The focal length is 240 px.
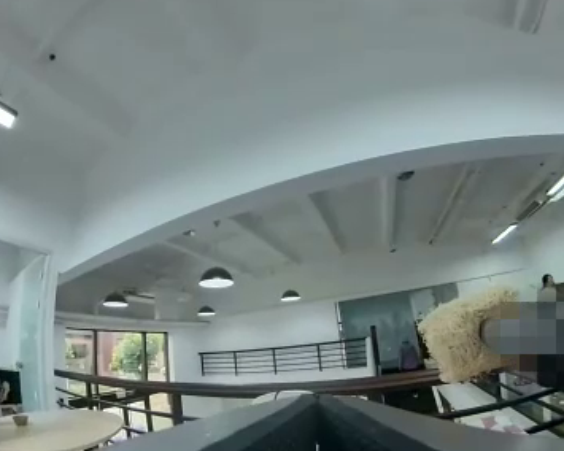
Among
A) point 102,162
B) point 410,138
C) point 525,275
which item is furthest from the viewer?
point 525,275

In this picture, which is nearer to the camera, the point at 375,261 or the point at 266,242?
the point at 266,242

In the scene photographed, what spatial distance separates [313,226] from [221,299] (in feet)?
14.775

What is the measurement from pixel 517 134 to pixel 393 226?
4665 mm

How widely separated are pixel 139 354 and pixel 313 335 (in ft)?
18.478

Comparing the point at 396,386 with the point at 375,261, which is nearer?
the point at 396,386

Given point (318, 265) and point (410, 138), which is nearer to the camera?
point (410, 138)

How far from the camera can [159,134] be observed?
2.366 m

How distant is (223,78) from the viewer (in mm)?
2277

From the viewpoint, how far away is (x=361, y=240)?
6420 millimetres

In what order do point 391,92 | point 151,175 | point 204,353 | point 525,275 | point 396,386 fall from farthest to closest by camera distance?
1. point 204,353
2. point 525,275
3. point 151,175
4. point 391,92
5. point 396,386

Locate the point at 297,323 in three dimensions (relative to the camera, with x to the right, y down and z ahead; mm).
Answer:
(460, 3044, 7039)

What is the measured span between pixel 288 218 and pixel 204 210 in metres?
3.616

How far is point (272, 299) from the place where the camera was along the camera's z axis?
7461 mm

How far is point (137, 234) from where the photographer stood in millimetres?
1946

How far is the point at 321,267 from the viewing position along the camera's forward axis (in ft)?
23.857

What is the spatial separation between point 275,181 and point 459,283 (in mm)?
7040

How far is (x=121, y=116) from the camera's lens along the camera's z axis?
2535mm

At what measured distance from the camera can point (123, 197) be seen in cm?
226.1

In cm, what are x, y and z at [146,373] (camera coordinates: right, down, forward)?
(-452.4, 453.0, 633.4)

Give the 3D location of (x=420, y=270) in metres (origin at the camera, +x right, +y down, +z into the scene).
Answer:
(4.095, 1.231, 6.303)

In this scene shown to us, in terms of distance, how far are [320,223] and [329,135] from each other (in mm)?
3916

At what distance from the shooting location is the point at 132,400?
17.073 feet
